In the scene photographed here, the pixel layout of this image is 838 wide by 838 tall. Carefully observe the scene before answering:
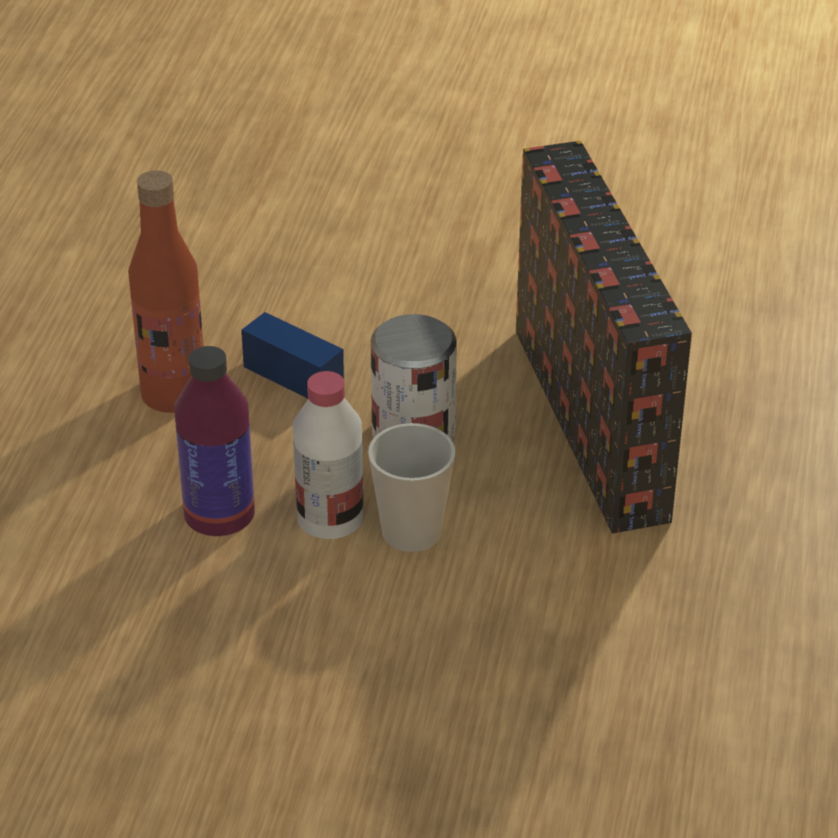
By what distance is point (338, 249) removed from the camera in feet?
7.10

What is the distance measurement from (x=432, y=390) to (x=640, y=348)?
0.730 ft

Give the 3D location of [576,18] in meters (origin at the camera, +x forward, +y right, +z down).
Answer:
(2.511, 0.181, -0.460)

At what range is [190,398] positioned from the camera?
5.816 ft

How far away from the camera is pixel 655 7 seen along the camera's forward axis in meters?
2.53

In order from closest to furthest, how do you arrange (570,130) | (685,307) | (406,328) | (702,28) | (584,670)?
(584,670)
(406,328)
(685,307)
(570,130)
(702,28)

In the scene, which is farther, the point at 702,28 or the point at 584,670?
the point at 702,28

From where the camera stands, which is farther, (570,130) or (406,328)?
(570,130)

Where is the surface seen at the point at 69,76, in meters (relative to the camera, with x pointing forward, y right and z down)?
(2.410, -0.384, -0.377)

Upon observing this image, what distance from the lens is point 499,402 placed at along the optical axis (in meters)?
1.99

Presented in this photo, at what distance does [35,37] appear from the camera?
8.118 ft

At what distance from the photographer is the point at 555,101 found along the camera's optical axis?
7.787ft

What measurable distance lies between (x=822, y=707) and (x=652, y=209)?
2.234 ft

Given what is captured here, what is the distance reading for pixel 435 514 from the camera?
5.940ft

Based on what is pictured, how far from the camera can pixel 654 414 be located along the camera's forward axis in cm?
177.6

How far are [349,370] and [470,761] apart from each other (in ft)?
1.58

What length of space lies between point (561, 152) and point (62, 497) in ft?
1.73
